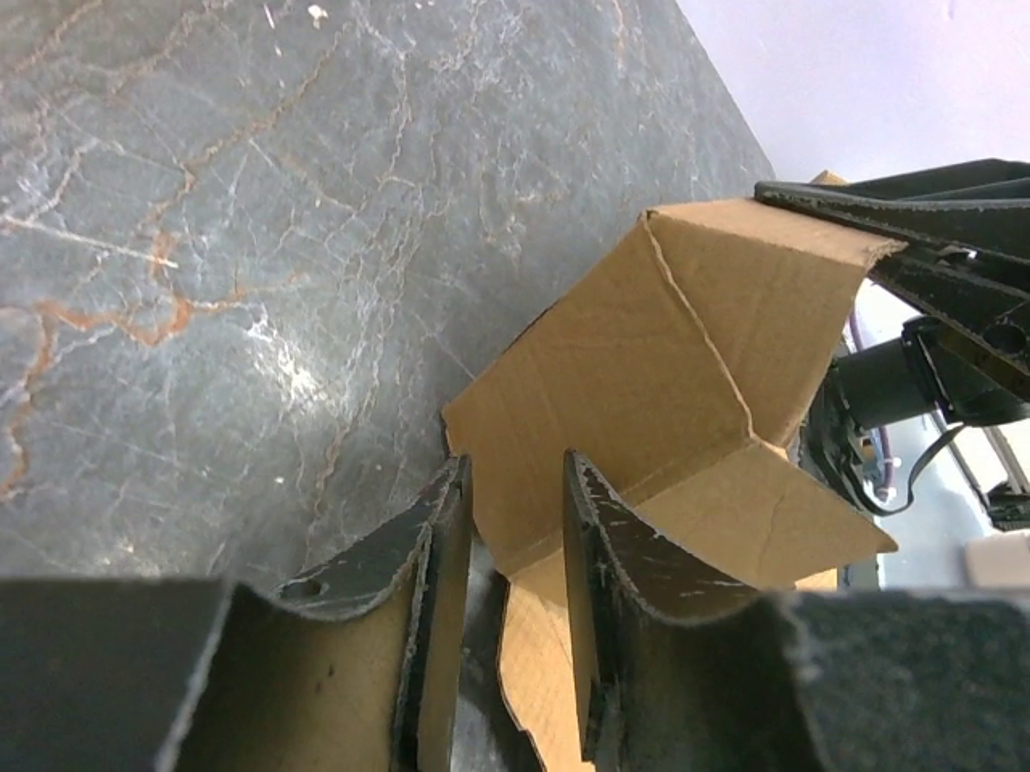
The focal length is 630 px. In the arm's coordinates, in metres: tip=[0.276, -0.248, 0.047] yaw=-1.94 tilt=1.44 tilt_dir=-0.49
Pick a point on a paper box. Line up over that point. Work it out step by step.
Paper box: pixel (678, 365)
Going straight down, the gripper lands at: (411, 513)
Error right in the picture: about 0.009 m
Error up in the picture: about 0.014 m
Picture right, in the arm's axes = (cos(yaw), sin(yaw)) = (cos(-1.94), sin(-1.94)) = (-0.361, -0.933)
Picture up, in the arm's axes = (-sin(yaw), cos(yaw)) = (0.933, -0.361)
Move = error right * picture right + error up * picture up = 0.009 * (-0.361, -0.933) + 0.014 * (0.933, -0.361) = (0.010, -0.013) m
Target = tip + move = (0.276, -0.248) + (0.010, -0.013) = (0.286, -0.261) m
Distance to move = sqrt(0.010^2 + (-0.013)^2) = 0.016 m
Already lined up (within 0.02 m)? 0.016 < 0.02, so yes
